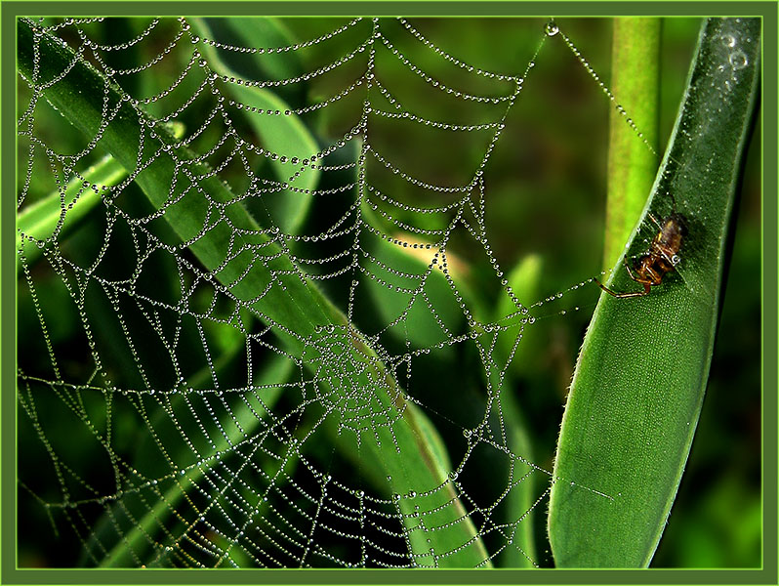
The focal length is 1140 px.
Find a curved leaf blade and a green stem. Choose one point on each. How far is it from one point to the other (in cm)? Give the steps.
Curved leaf blade: at (658, 331), depth ≈ 12.2 cm
Green stem: at (623, 135), depth ≈ 12.4 cm
Offset in the image plane ≈ 2.2 cm
Depth offset = 12.4 - 12.2 = 0.2 cm
Straight-line distance = sqrt(offset in the image plane^2 + depth offset^2) = sqrt(2.2^2 + 0.2^2) = 2.2 cm
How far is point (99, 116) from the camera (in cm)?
13.2
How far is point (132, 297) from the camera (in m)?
0.169
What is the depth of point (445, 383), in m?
0.156
